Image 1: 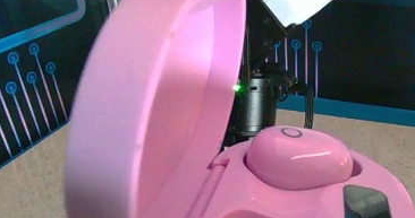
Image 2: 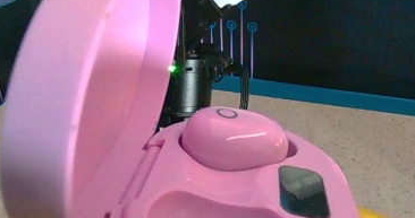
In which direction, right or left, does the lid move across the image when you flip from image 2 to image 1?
right

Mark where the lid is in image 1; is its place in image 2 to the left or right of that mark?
left

